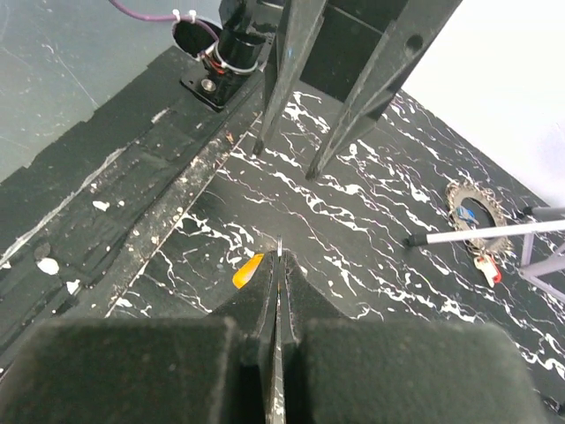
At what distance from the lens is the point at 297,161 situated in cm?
50.1

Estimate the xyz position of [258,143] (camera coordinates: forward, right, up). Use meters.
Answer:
(0.174, -0.012, 0.036)

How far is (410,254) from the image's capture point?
51.8 centimetres

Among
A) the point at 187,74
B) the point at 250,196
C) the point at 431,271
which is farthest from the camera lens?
the point at 431,271

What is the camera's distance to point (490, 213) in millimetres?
649

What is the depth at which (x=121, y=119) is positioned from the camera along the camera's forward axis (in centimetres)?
41.0

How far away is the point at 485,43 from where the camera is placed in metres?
0.628

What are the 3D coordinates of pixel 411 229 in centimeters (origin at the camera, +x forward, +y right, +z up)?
(54.4, 20.3, -2.2)

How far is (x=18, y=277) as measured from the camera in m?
0.305

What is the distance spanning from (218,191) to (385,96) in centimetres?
27.8

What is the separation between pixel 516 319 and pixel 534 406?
0.659 metres

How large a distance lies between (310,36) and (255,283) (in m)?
0.123

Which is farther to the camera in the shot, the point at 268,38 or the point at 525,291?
the point at 525,291

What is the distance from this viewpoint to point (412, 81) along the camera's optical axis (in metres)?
0.722

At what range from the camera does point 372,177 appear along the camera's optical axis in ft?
1.824

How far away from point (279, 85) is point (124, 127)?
308 mm

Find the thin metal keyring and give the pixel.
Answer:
[279, 250]

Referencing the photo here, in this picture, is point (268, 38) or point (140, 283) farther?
point (268, 38)
